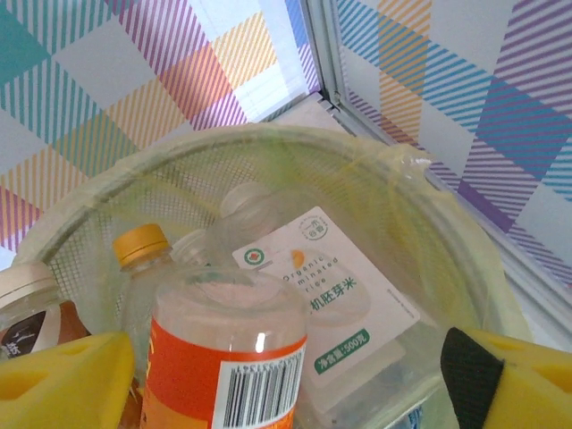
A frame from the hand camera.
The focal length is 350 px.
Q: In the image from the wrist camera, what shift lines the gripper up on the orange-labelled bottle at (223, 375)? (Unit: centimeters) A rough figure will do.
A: Left 2 centimeters / down 2 centimeters.
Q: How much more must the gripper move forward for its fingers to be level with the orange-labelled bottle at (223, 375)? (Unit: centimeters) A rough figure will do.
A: ~1 centimeter.
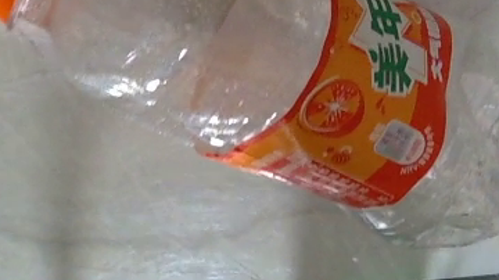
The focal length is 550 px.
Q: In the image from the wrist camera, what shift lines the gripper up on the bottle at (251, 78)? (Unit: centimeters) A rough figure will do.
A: Left 0 centimeters / up 2 centimeters.
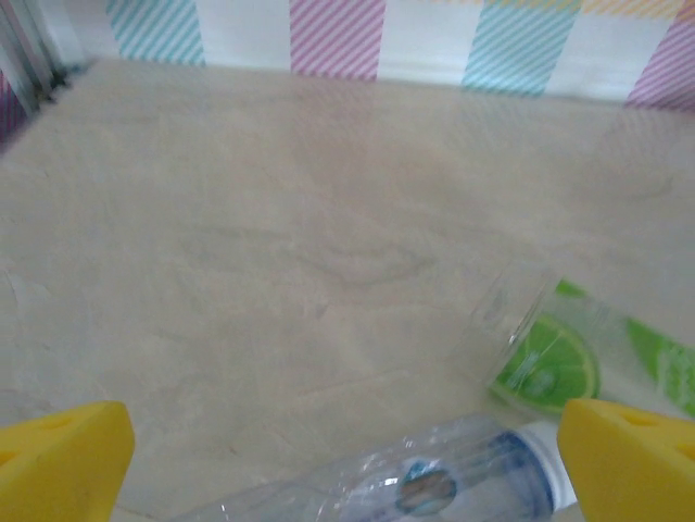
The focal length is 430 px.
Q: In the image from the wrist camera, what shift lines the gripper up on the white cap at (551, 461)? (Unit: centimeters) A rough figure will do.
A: Right 8 centimeters / down 7 centimeters.
